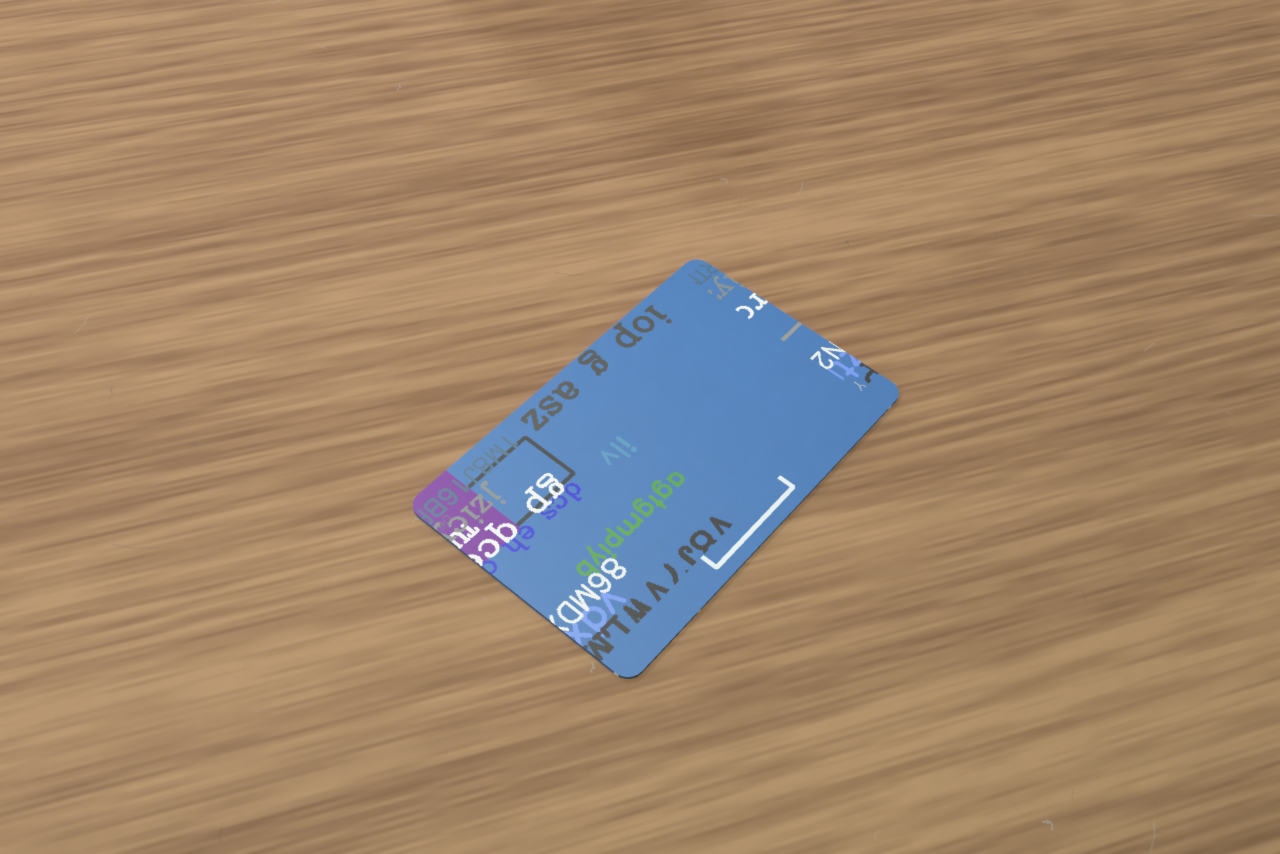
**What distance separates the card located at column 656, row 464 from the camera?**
26.3 cm

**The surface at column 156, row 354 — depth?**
27.2 cm

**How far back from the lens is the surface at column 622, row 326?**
28.3 cm

